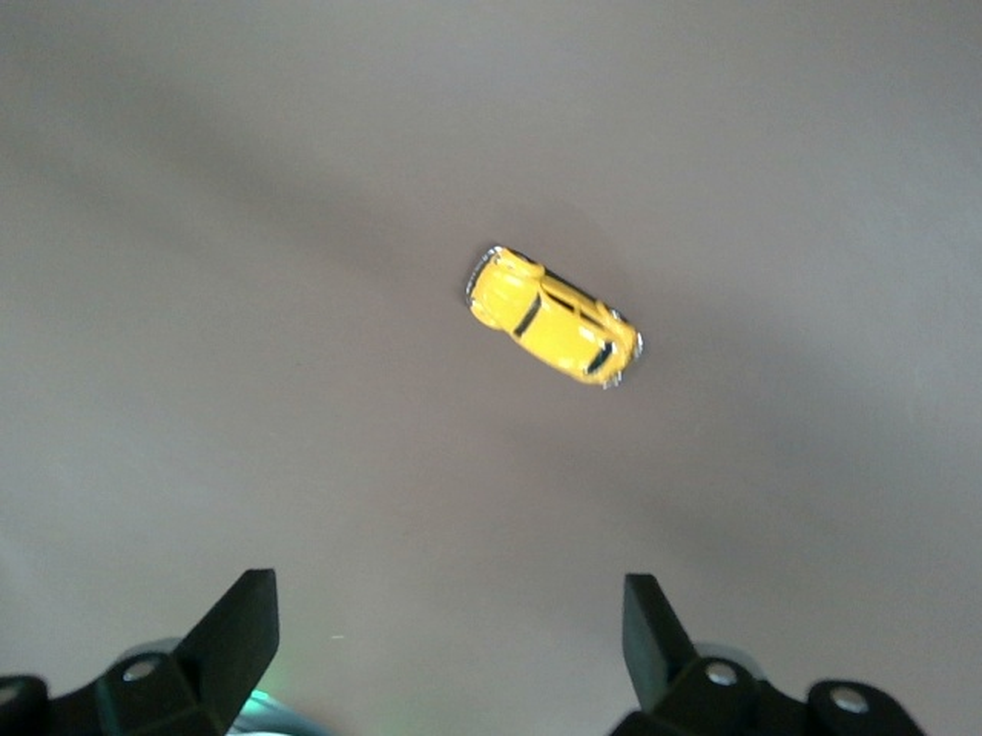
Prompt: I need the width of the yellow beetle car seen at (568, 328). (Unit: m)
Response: I'd say 0.049 m.

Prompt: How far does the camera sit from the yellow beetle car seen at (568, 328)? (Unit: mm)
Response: I'd estimate 343 mm.

